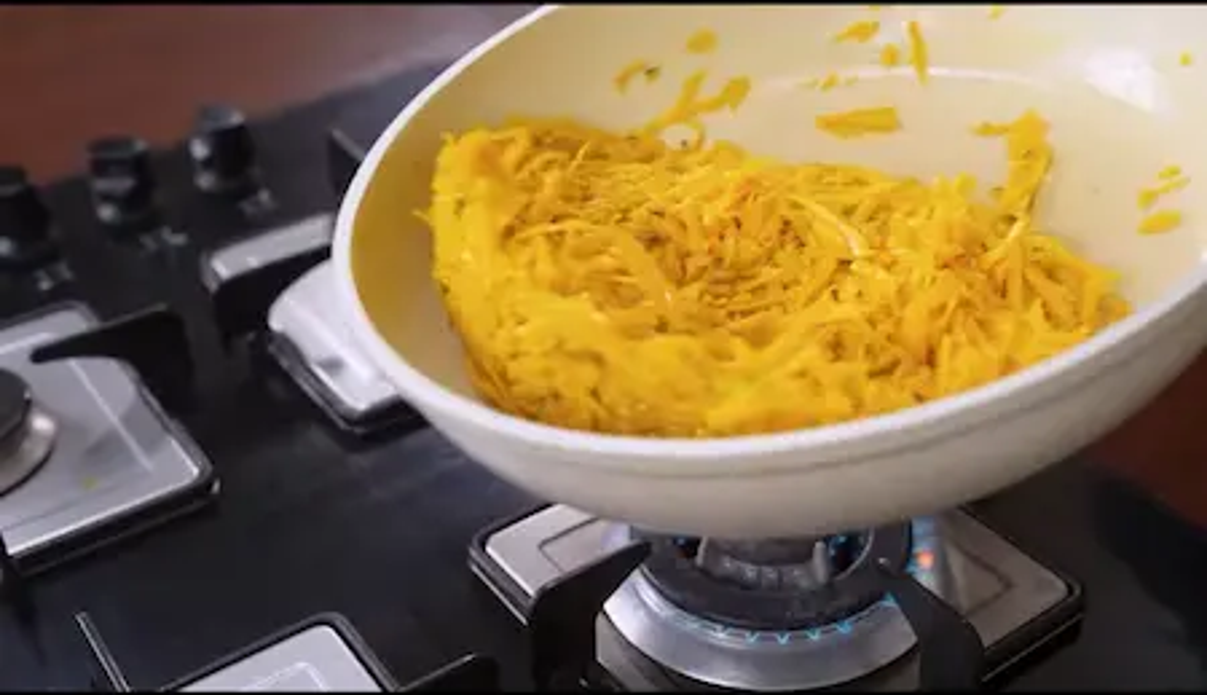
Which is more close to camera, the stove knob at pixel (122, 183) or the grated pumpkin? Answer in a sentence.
That's the grated pumpkin.

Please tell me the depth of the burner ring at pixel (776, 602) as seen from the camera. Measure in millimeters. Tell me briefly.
About 848 millimetres from the camera.

